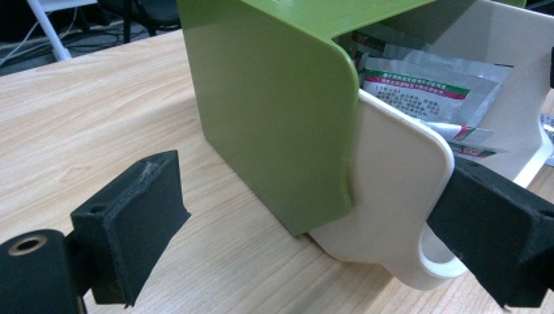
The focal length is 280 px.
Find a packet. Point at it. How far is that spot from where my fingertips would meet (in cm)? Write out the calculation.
Where the fingertips would meet: pixel (302, 173), depth ≈ 11.2 cm
Packet: pixel (437, 94), depth ≈ 15.4 cm
Forward = object depth − fingertip depth = 15.4 − 11.2 = 4.2 cm
Right of the fingertips ≈ 7.7 cm
Down from the fingertips ≈ -4.0 cm
Distance = √(forward² + right² + down²) = √(4.2² + 7.7² + (-4.0)²) = 9.6 cm
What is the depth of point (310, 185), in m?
0.14
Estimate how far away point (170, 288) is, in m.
0.16
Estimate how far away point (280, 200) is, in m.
0.17
